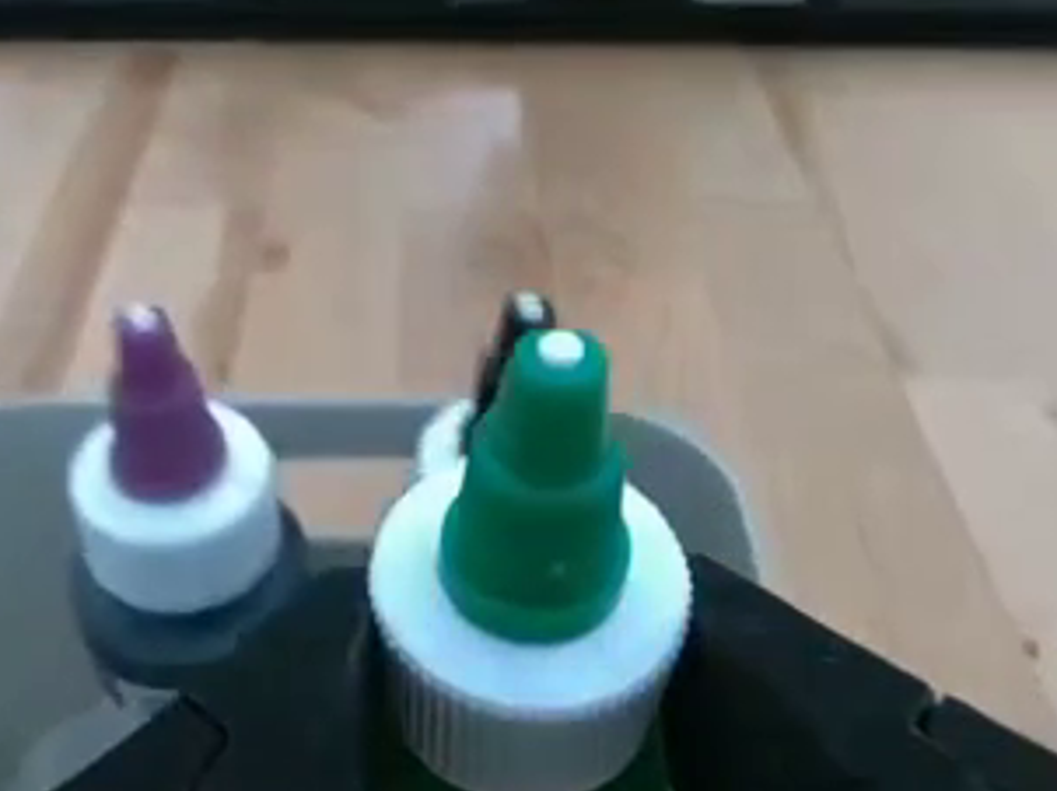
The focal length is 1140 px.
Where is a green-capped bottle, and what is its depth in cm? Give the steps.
Position in the image: (530, 575)
Opposite edges: (390, 676), (663, 683)
Size in pixels = √((663 − 390)² + (683 − 676)²) = 273 px
True size ≈ 2.1 cm
Depth = focal length × true size / size in pixels = 1140 × 2.1 / 273 = 8.8 cm
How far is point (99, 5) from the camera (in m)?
0.464
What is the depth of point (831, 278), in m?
0.351
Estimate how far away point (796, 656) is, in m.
0.082
